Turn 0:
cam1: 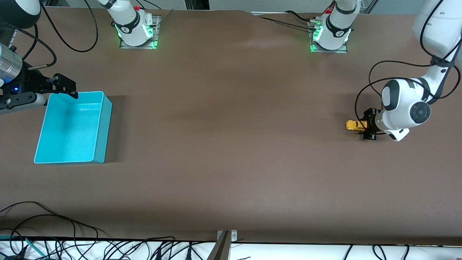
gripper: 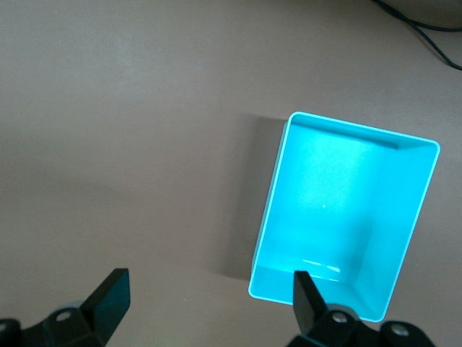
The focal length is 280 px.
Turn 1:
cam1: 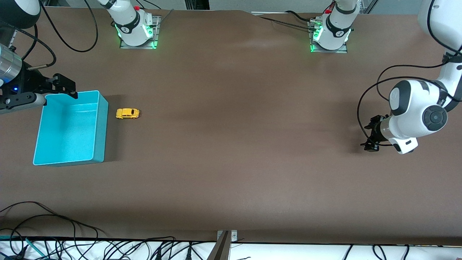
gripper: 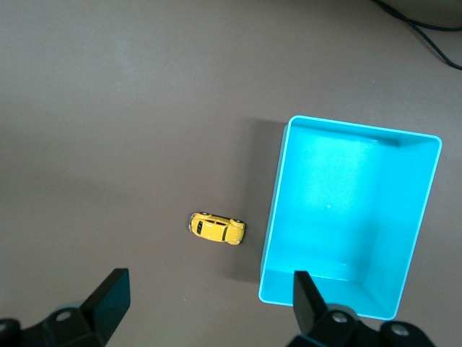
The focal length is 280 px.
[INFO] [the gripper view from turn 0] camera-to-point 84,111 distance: 541 mm
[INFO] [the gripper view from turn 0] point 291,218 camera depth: 560 mm
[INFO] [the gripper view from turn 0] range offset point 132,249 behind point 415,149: 111 mm
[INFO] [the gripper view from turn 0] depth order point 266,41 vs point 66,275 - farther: point 66,275
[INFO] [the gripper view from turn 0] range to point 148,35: 514 mm
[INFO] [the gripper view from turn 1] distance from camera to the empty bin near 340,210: 553 mm
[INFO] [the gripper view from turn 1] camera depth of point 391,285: 464 mm
